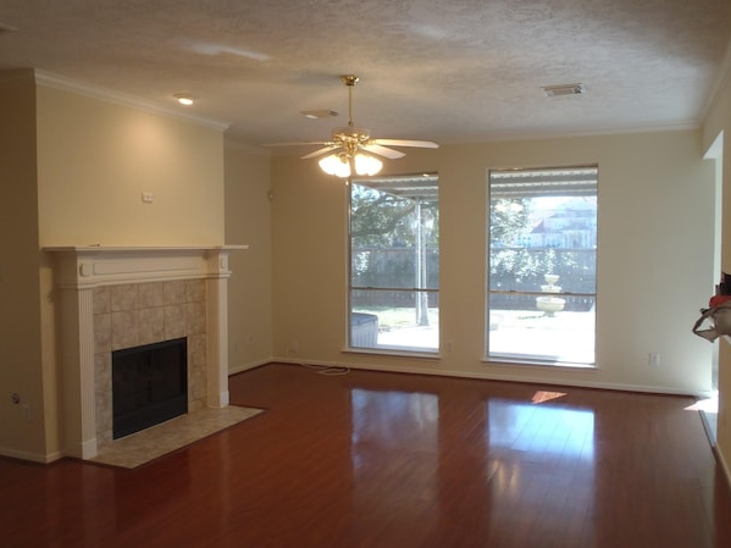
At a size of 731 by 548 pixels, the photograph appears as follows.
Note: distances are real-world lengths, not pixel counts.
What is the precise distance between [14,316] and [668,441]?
185 inches

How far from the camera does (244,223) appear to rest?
6.91m

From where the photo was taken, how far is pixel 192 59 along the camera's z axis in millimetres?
3616

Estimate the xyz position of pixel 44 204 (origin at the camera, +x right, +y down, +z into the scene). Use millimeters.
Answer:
(-2111, -457, 3943)

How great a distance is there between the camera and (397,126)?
564cm

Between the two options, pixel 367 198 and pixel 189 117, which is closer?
pixel 189 117

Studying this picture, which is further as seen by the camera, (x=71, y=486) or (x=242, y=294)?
(x=242, y=294)

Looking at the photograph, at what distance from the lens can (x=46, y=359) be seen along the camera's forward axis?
400 centimetres

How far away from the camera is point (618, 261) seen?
234 inches

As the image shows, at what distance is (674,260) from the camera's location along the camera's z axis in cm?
576

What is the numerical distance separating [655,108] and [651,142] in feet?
2.87

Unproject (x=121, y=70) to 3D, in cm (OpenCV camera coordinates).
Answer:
(-156, -131, 385)

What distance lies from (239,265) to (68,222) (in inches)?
109

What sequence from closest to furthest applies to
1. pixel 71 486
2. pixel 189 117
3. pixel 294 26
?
pixel 294 26 < pixel 71 486 < pixel 189 117

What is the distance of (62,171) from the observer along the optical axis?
4.06m

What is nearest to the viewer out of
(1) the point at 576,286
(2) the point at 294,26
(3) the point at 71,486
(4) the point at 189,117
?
(2) the point at 294,26

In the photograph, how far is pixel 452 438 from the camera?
4.49 metres

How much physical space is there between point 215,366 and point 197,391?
256mm

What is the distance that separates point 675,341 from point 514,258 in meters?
1.71

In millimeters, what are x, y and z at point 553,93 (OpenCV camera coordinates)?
(1382, -1328, 4459)

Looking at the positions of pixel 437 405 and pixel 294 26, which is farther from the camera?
pixel 437 405

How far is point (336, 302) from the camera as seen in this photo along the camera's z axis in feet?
23.5

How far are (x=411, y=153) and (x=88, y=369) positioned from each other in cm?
408
